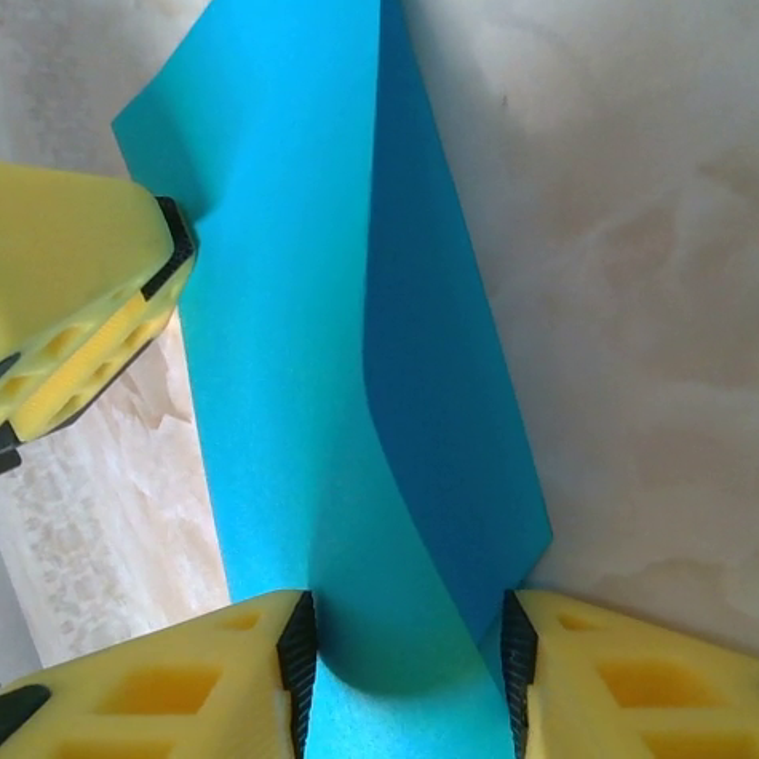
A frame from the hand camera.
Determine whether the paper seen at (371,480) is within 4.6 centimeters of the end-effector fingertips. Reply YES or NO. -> YES.
